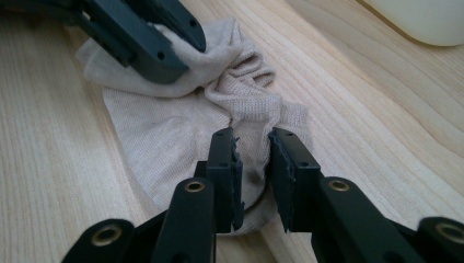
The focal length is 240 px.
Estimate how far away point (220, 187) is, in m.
0.07
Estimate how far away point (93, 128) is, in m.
0.13
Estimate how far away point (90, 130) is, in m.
0.13
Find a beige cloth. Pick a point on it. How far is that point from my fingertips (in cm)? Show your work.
Where the fingertips would meet: at (250, 145), depth ≈ 11.2 cm
Beige cloth: at (167, 117), depth ≈ 10.8 cm
Forward = object depth - fingertip depth = 10.8 - 11.2 = -0.4 cm
Right of the fingertips ≈ -3.8 cm
Down from the fingertips ≈ -1.3 cm
Distance = sqrt(forward^2 + right^2 + down^2) = sqrt((-0.4)^2 + (-3.8)^2 + (-1.3)^2) = 4.0 cm
